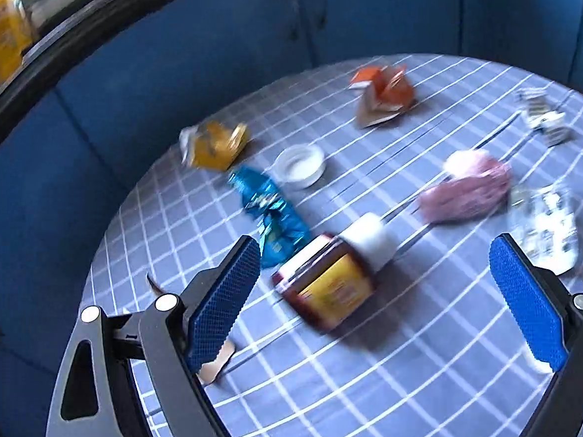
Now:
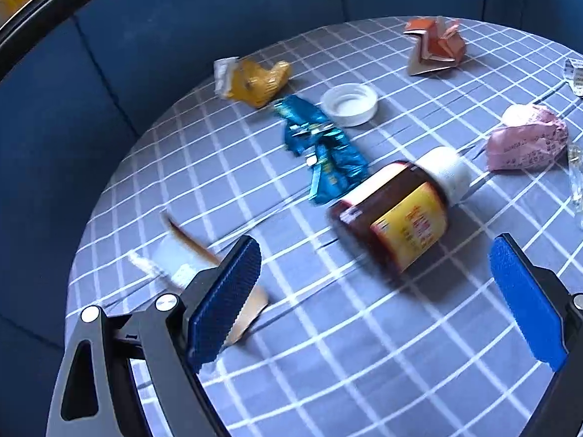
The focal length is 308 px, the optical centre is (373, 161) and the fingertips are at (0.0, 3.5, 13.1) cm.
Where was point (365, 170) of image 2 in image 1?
[307, 236]
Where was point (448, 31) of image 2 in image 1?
[394, 78]
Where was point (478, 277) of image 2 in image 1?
[412, 326]
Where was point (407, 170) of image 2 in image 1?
[328, 245]
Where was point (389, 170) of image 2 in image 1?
[317, 243]
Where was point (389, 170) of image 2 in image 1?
[317, 242]
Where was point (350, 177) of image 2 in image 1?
[293, 243]
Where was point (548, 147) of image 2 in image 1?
[487, 195]
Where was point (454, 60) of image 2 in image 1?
[401, 107]
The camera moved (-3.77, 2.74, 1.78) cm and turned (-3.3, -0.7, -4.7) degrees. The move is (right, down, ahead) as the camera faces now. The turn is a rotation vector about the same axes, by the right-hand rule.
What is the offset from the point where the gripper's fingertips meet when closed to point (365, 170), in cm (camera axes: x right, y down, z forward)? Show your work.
Same point in image 1: (307, 236)
Lens distortion: small
With the camera's turn undone = (307, 236) rotated by (3.3, 0.7, 4.7) degrees = (307, 212)
Parallax in x = 307 - 365 = -58 px
Pixels from centre = 307 - 373 = -66 px
Depth = (focal length * move right - pixels from centre * move ahead) / parallax = (308 * (-3.77) - (-66) * 1.78) / (-58) = (-1161.16 - (-117.48)) / (-58) = -1043.68 / (-58) = 18.0 cm
Right of the camera = (x - centre x) * depth / focal length = (365 - 373) * 18.0 / 308 = -0.5 cm
Down from the camera = (y - centre y) * depth / focal length = (170 - 161) * 18.0 / 308 = 0.5 cm
Offset = (right, down, depth) - fingertips = (-0.5, 0.5, 18.0) - (0.0, 3.5, 13.1) = (-0.5, -3.0, 4.9) cm
Between the fingers? no
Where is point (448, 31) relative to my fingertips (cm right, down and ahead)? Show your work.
Same point in image 1: (394, 78)
Lens distortion: too large to triangulate
Depth by eye: about 25.0 cm
Right of the camera: about 6.6 cm
Down from the camera: about -11.5 cm
Offset = (right, down, depth) - fingertips = (6.6, -11.5, 25.0) - (0.0, 3.5, 13.1) = (6.6, -15.0, 11.9) cm
Between the fingers? no
